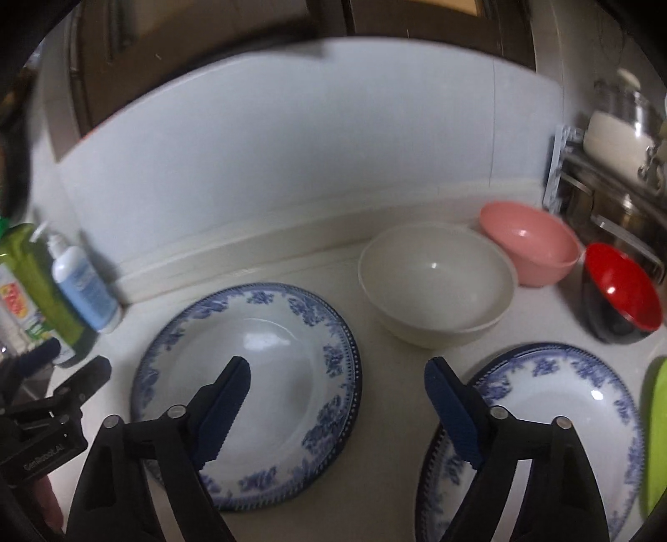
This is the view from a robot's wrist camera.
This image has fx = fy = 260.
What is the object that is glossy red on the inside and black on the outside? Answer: A bowl
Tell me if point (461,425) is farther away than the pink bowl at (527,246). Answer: no
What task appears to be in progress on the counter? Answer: Handling or arranging dishes
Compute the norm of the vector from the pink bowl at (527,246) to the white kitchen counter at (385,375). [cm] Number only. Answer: 23
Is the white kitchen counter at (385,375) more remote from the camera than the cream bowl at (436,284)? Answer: no
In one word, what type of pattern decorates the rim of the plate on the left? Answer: Floral
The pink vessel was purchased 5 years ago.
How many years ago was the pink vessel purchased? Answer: 5 years ago
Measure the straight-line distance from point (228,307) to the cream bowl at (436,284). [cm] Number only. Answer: 21
